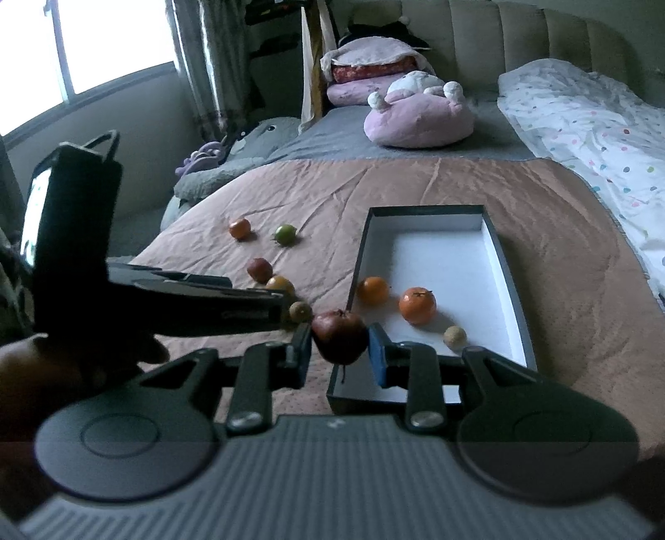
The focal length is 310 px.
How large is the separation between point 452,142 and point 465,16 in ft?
4.729

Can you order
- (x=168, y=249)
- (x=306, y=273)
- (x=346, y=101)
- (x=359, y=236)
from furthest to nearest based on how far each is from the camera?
1. (x=346, y=101)
2. (x=168, y=249)
3. (x=359, y=236)
4. (x=306, y=273)

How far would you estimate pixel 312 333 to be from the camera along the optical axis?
0.138 m

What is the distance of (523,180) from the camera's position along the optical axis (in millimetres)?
536

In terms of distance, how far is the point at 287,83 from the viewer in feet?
6.053

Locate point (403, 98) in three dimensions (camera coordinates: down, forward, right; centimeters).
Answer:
(-43.8, 76.9, 18.6)

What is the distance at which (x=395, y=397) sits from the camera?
25.9 cm

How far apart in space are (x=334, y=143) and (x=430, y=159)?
342 millimetres

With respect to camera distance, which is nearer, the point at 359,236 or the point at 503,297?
the point at 503,297

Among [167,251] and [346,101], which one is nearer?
[167,251]

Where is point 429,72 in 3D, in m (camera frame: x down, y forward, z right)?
(-0.853, 1.210, 0.431)

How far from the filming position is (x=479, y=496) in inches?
1.30

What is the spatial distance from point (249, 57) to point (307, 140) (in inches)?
50.23

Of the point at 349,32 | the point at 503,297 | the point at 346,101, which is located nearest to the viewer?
the point at 503,297

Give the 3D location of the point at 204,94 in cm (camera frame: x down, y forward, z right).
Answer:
(-89.4, 143.2, -73.3)

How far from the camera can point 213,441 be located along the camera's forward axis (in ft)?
0.154

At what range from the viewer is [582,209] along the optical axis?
16.91 inches

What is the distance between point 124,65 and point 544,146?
6.262ft

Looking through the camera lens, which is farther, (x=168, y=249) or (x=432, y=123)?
(x=432, y=123)

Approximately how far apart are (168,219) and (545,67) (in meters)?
1.933

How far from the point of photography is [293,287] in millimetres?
385

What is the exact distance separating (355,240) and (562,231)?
34.4cm

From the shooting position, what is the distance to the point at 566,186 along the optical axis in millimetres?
492
